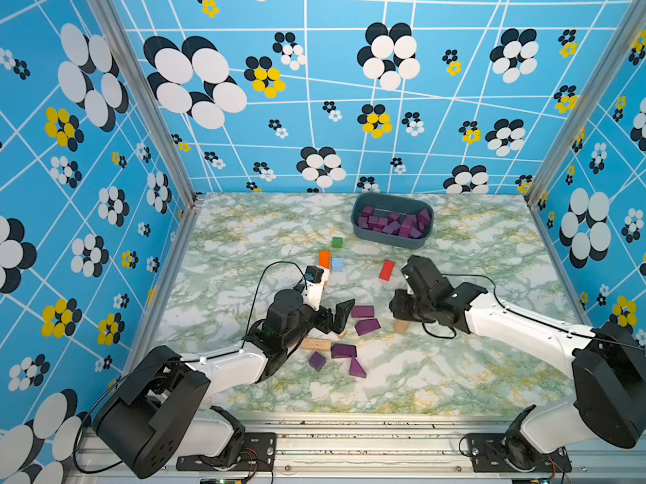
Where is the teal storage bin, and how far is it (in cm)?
(391, 220), 112.9 cm
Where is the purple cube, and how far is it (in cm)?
(317, 361), 86.3 cm
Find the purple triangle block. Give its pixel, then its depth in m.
(356, 369), 0.845 m
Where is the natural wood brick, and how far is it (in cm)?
(315, 344), 89.2 cm
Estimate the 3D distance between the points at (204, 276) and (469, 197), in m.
0.90
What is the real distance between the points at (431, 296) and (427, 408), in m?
0.31
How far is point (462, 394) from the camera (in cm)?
83.0
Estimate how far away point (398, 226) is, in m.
1.10
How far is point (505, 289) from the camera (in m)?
1.00
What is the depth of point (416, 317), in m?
0.77
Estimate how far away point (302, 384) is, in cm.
84.5
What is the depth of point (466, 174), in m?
1.21
